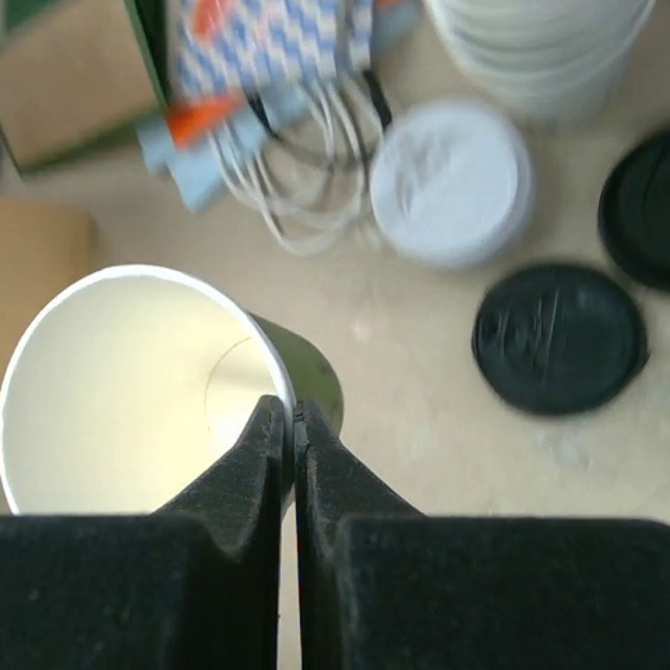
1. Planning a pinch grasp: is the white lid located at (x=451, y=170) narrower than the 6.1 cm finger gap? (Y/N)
N.
